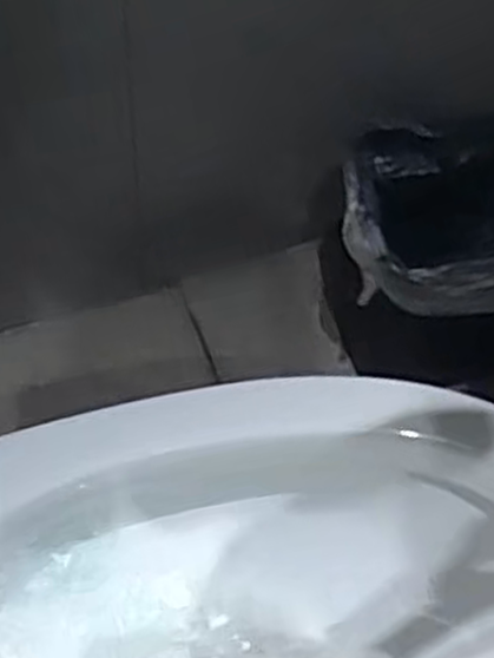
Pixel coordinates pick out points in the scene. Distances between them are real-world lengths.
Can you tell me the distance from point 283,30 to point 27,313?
16.66 inches

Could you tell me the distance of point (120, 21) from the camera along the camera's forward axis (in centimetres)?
72.2

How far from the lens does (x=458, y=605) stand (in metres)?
0.65

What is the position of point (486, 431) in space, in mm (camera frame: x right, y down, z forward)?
(136, 57, 563)

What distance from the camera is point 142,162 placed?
0.90 metres

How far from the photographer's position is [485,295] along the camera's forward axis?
2.665 ft

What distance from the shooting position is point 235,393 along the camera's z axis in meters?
0.56

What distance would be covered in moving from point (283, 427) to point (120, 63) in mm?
376

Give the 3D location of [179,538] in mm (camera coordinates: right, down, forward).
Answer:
(-47, 142, 649)

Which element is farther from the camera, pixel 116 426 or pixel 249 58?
pixel 249 58

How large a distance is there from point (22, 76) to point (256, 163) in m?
0.28

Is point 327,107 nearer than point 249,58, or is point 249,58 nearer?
point 249,58

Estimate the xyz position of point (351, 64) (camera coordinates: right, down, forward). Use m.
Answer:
(0.098, -0.247, 0.865)

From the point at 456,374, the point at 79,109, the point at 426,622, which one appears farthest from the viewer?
the point at 456,374

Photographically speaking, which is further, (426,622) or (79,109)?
(79,109)

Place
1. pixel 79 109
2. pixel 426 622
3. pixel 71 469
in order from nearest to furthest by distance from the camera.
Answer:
pixel 71 469, pixel 426 622, pixel 79 109

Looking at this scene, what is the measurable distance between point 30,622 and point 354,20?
1.827 feet

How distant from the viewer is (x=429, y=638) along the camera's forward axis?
25.51 inches

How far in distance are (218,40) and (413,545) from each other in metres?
0.43

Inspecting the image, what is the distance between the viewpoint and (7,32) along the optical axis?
70.5 cm

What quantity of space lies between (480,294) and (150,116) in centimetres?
33.2

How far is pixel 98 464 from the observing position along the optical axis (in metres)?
0.54

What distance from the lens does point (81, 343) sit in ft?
3.36
